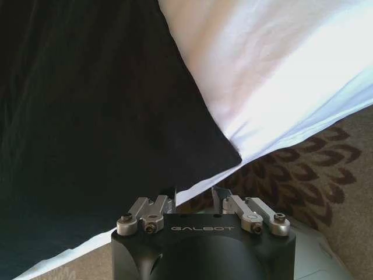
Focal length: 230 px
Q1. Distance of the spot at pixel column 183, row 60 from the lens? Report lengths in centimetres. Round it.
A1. 22 centimetres

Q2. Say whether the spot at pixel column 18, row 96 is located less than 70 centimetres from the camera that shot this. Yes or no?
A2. yes

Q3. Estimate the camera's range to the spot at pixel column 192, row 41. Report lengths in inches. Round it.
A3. 9 inches

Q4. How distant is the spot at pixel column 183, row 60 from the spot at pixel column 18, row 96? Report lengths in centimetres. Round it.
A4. 23 centimetres

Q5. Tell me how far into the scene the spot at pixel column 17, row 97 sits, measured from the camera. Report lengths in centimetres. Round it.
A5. 30 centimetres

